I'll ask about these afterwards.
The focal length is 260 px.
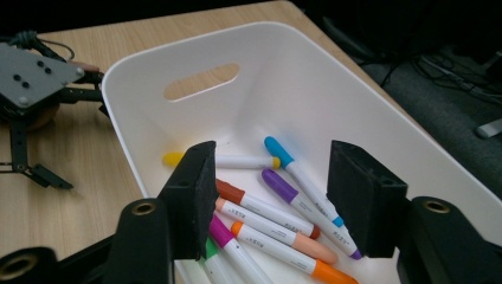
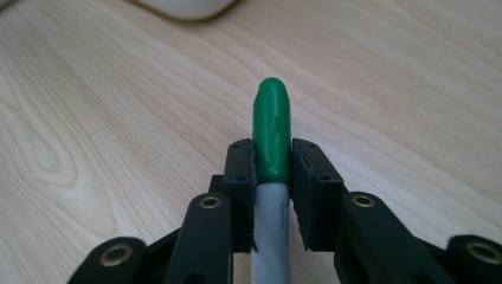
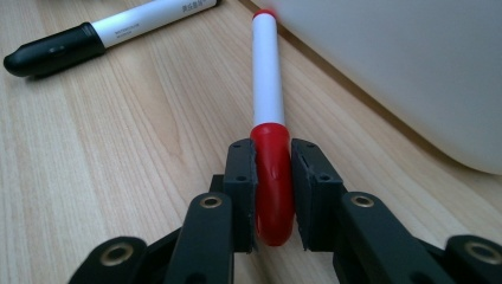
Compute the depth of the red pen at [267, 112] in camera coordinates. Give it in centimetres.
approximately 10.6 cm
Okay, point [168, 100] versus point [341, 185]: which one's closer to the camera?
point [341, 185]
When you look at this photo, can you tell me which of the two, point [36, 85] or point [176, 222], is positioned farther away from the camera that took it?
point [36, 85]
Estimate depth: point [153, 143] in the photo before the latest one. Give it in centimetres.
approximately 14.0 cm
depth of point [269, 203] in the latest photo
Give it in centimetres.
approximately 8.5 cm
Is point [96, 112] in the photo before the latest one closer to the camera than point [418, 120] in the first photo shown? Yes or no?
yes
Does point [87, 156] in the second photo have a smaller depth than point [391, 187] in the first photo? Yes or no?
no
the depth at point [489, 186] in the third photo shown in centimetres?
approximately 12.2 cm
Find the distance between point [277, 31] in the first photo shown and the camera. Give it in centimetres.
approximately 25.0 cm
